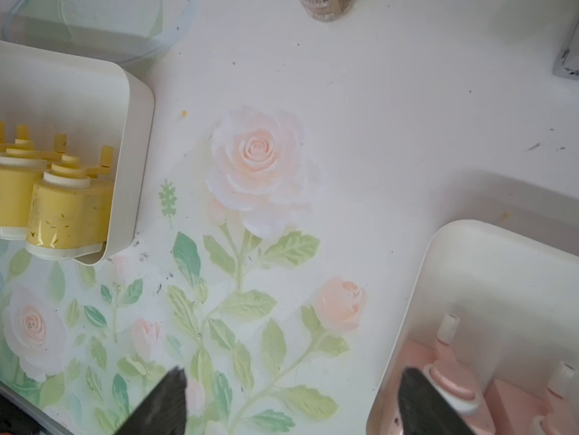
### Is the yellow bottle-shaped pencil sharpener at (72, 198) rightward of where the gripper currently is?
No.

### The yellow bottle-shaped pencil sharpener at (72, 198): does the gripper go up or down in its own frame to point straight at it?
Down.

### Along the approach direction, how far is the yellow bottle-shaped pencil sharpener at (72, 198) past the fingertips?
~7.4 in.

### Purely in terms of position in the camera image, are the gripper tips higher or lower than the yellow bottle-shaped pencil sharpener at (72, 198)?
Lower.

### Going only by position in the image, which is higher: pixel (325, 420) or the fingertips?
The fingertips.

